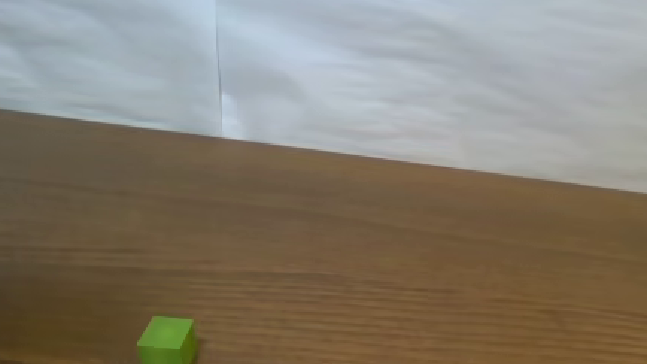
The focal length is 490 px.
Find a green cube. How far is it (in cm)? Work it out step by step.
Pixel: (166, 342)
Edge pixels: (137, 343), (195, 349)
Apparent size = √((195 - 137)² + (349 - 343)²) = 58 px
Real size ≈ 3.4 cm
Depth = focal length · real size / apparent size = 490 · 3.4 / 58 = 28.7 cm
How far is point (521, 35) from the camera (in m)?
0.55
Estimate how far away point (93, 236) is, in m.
0.42
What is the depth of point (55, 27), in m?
0.58
